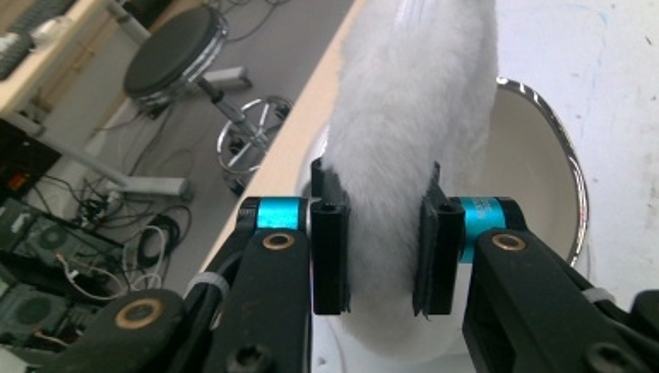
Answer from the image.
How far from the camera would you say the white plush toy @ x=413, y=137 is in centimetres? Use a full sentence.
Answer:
From the lens, the white plush toy @ x=413, y=137 is about 9.1 centimeters away.
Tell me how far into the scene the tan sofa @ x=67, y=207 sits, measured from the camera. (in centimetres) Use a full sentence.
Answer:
I don't see any tan sofa in this image.
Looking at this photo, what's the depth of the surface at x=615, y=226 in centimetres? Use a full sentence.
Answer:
The estimated depth of the surface at x=615, y=226 from the camera is 20.4 centimeters.
